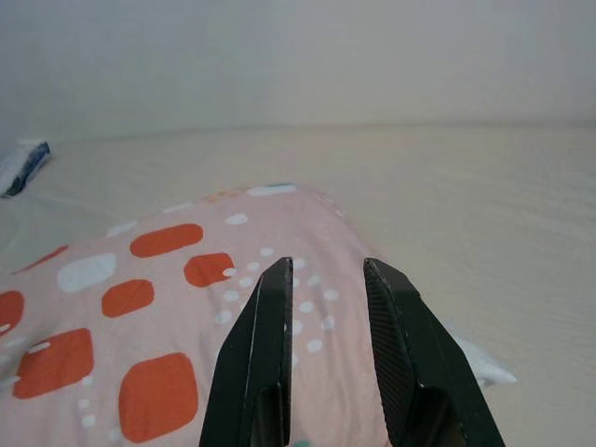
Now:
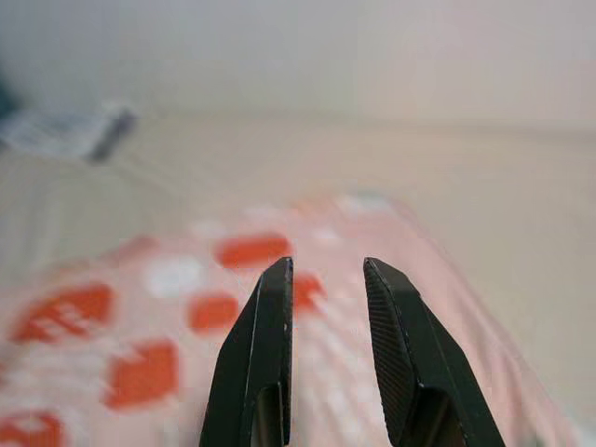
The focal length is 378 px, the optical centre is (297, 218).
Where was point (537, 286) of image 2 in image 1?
[442, 250]
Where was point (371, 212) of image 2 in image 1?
[280, 197]
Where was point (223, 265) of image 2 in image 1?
[137, 257]
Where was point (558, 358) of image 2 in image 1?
[462, 307]
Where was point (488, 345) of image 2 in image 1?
hidden
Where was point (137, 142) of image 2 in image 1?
[55, 172]
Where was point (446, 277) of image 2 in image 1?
[347, 241]
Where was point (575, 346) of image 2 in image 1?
[476, 295]
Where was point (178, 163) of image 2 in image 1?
[100, 187]
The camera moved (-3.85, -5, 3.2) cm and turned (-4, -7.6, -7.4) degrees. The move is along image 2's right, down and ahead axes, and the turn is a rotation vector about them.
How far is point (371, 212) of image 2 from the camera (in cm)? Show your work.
Match in image 1: (280, 197)
Lens distortion: small
With the camera's turn undone = (280, 197) rotated by (4, 7.6, 7.4) degrees = (335, 172)
Disparity in y = 172 − 212 = -40 px
Pixels from centre = 172 − 218 = -46 px
Depth = (focal length × move down − pixels from centre × move ahead) ÷ disparity = (378 × (-5) − (-46) × 3.2) ÷ (-40) = (-1890 − (-147.2)) ÷ (-40) = -1742.8 ÷ (-40) = 43.6 cm
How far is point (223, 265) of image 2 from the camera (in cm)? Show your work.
Match in image 1: (137, 257)
Lens distortion: small
With the camera's turn undone = (137, 257) rotated by (4, 7.6, 7.4) degrees = (192, 213)
Disparity in y = 213 − 265 = -52 px
Pixels from centre = 213 − 218 = -5 px
Depth = (focal length × move down − pixels from centre × move ahead) ÷ disparity = (378 × (-5) − (-5) × 3.2) ÷ (-52) = (-1890 − (-16)) ÷ (-52) = -1874 ÷ (-52) = 36.0 cm
